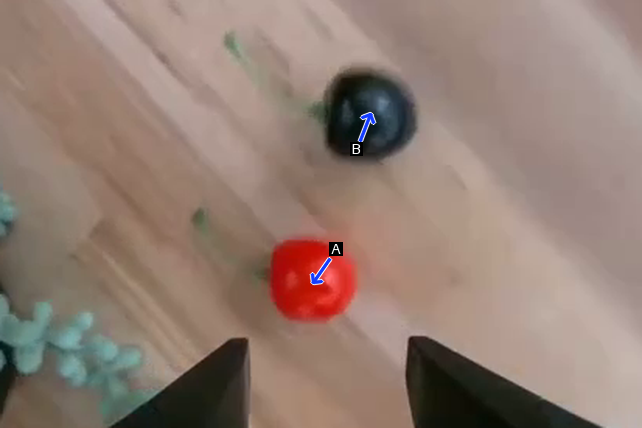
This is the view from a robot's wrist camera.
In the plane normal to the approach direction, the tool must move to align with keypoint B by 0 inches right and 2 inches up.
